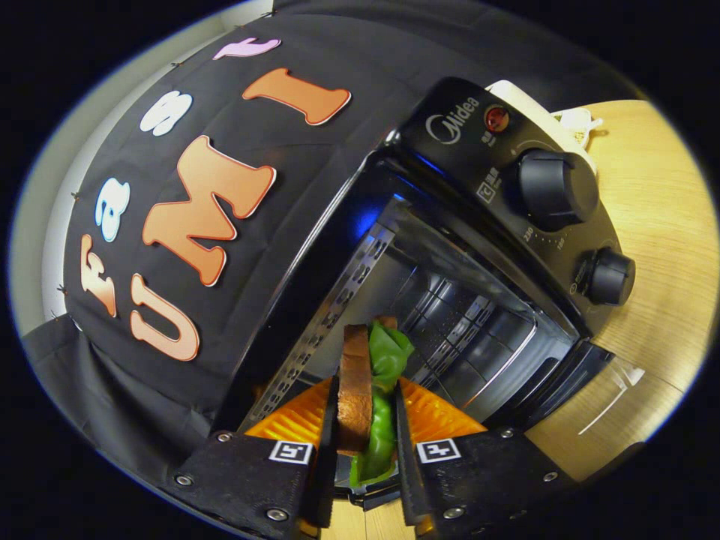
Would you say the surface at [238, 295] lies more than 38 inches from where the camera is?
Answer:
no
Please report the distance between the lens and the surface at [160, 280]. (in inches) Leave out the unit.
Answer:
20.6
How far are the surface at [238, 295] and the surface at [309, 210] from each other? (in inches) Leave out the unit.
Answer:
11.5
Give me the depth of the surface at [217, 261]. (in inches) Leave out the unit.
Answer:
20.6
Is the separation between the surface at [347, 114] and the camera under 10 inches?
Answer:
no
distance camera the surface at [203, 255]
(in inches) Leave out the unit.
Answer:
20.4
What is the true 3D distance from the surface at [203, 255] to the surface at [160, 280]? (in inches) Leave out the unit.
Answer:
7.6
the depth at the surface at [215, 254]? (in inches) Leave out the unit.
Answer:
20.5
